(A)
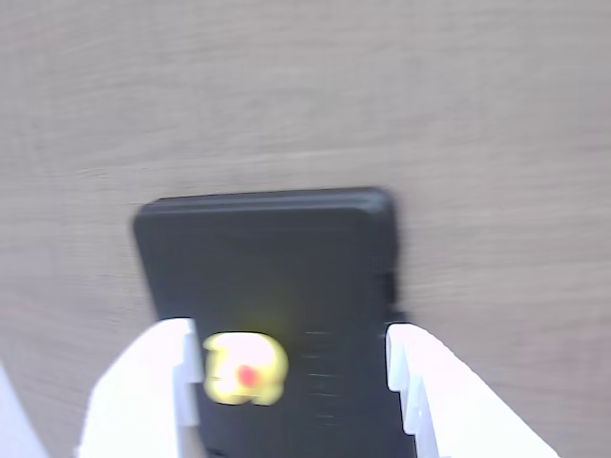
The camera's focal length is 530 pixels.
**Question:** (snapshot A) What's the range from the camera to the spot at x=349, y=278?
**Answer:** ~8.5 inches.

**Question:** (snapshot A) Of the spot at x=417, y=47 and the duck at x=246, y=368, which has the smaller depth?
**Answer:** The spot at x=417, y=47.

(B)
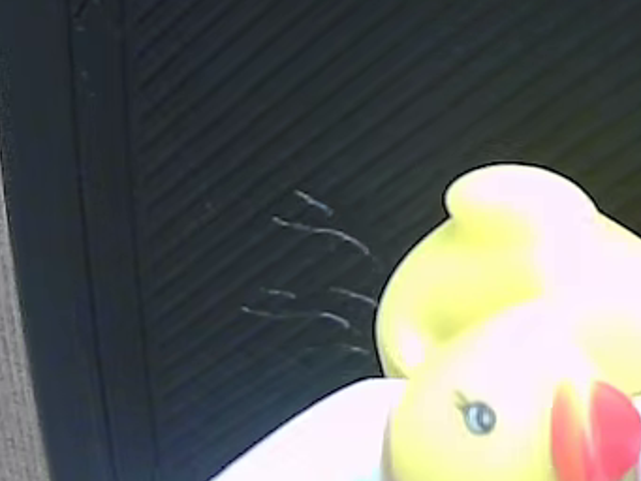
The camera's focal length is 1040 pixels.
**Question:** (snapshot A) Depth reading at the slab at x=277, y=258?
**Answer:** ~8.7 inches.

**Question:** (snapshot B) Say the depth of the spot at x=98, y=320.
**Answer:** ~6.2 inches.

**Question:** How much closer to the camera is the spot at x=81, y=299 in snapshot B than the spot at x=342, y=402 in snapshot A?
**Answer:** 3.3 inches.

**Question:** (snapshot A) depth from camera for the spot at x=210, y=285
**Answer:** ~9.3 inches.

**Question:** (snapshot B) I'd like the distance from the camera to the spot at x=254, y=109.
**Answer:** ~5.2 inches.

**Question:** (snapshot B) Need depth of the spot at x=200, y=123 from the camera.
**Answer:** ~5.3 inches.

